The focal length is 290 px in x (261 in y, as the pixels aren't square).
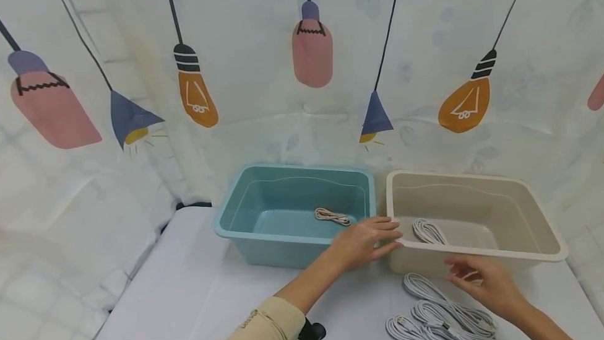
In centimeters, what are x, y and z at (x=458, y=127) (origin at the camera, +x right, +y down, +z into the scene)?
(31.4, -9.4, 55.6)

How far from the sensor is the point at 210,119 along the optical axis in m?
0.596

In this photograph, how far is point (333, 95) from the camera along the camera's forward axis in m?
0.585

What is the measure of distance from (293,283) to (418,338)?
0.992ft

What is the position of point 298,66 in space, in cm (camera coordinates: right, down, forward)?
(-0.6, -21.7, 55.3)

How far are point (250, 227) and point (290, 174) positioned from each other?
0.195 m

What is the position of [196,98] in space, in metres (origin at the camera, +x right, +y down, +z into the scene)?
(-0.200, -0.151, 0.576)

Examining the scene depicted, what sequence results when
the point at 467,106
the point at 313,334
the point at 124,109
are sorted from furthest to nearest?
the point at 124,109
the point at 467,106
the point at 313,334

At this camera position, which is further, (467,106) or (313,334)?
(467,106)

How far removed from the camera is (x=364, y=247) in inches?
18.35

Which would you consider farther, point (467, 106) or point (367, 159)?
point (367, 159)

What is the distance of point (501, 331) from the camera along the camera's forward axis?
1.699ft

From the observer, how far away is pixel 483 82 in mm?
492

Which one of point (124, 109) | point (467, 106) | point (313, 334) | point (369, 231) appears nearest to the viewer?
point (313, 334)

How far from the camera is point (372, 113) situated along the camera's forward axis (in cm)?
54.9

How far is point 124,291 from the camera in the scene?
2.140 ft

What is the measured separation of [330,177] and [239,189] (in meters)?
0.213

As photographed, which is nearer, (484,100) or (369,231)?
(369,231)

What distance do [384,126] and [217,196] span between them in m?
0.482

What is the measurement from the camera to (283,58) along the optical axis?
0.522 metres

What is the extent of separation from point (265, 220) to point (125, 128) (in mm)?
394

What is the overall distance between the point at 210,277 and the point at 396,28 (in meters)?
0.678

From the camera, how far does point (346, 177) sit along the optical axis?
26.88 inches
